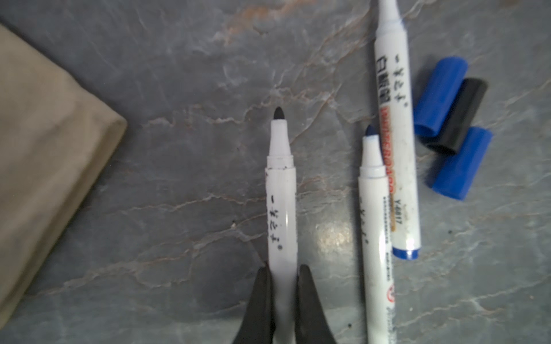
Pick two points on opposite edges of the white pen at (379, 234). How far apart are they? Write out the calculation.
True span ≈ 1.3 cm
Endpoints: (362, 235), (389, 234)
Span in pixels = √((389 - 362)² + (235 - 234)²) = 27 px
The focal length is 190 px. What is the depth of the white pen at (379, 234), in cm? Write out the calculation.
Distance from the camera = focal length · true span / span in pixels = 190 · 1.3 / 27 = 9.1 cm
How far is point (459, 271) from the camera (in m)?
0.112
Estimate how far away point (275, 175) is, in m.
0.080
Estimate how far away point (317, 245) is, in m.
0.106
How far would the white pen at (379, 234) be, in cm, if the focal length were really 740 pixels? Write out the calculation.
Distance from the camera = focal length · true span / span in pixels = 740 · 1.3 / 27 = 35.6 cm
